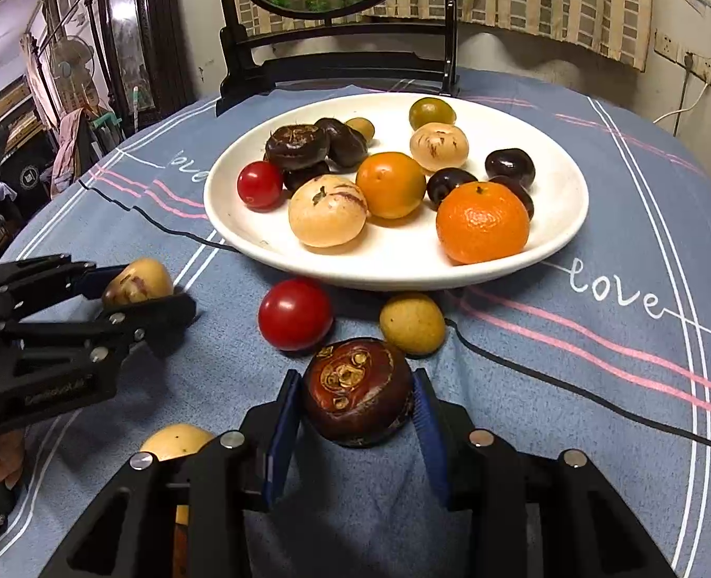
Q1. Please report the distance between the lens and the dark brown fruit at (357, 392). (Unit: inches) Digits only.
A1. 4.1

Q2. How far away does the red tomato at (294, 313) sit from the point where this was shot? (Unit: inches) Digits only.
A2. 4.9

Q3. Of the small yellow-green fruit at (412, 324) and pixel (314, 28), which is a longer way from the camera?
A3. pixel (314, 28)

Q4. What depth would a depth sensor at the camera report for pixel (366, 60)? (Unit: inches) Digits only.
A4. 14.4

